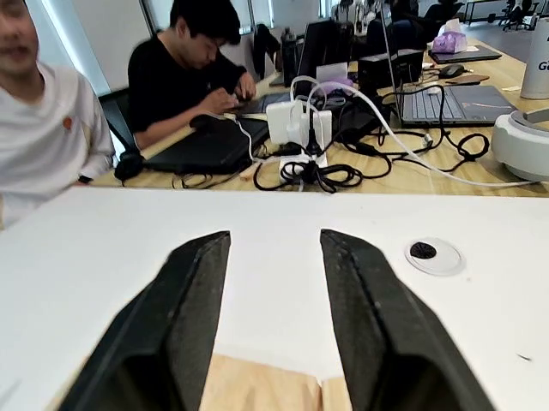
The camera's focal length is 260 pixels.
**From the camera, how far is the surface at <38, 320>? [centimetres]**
30.8 centimetres.

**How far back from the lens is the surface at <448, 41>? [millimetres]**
1173 millimetres.

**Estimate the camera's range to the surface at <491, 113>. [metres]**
0.569 metres.

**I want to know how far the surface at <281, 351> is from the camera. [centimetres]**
23.1 centimetres.

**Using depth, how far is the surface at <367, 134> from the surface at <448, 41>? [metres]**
1.019 metres.

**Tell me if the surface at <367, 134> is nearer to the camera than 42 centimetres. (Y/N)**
N.

